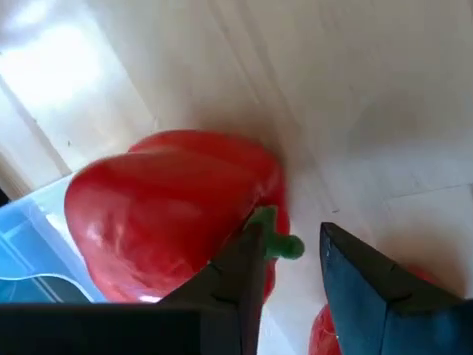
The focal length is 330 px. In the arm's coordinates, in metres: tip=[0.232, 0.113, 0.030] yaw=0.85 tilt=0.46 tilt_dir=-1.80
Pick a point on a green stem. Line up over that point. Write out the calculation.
Green stem: pixel (279, 243)
Going straight down, the gripper lands at: (328, 178)
Gap right in the picture ≈ -0.005 m
Gap up in the picture ≈ -0.002 m
Picture right, in the arm's axes = (cos(yaw), sin(yaw)) = (cos(0.85), sin(0.85)) = (0.660, 0.751)
Picture up, in the arm's axes = (-sin(yaw), cos(yaw)) = (-0.751, 0.660)
Move = gap right × picture right + gap up × picture up = -0.005 × (0.660, 0.751) + (-0.002) × (-0.751, 0.660) = (-0.002, -0.005) m
Target = tip + move = (0.232, 0.113) + (-0.002, -0.005) = (0.230, 0.108) m
Distance to move = √((-0.002)² + (-0.005)²) = 0.005 m
Lined up before the move (within 0.02 m)? 0.005 < 0.02, so yes
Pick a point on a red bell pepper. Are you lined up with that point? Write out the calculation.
Red bell pepper: pixel (174, 225)
Going straight down, the gripper lands at: (328, 178)
Gap right in the picture ≈ -0.033 m
Gap up in the picture ≈ 0.011 m, ignoring height (the point only appears below the landing spot because of the viewpoint)
Picture right, in the arm's axes = (cos(yaw), sin(yaw)) = (cos(0.85), sin(0.85)) = (0.660, 0.751)
Picture up, in the arm's axes = (-sin(yaw), cos(yaw)) = (-0.751, 0.660)
Move = gap right × picture right + gap up × picture up = -0.033 × (0.660, 0.751) + 0.011 × (-0.751, 0.660) = (-0.030, -0.018) m
Target = tip + move = (0.232, 0.113) + (-0.030, -0.018) = (0.202, 0.095) m
Distance to move = √((-0.030)² + (-0.018)²) = 0.035 m
Lined up (within 0.02 m)? 0.035 ≥ 0.02, so no
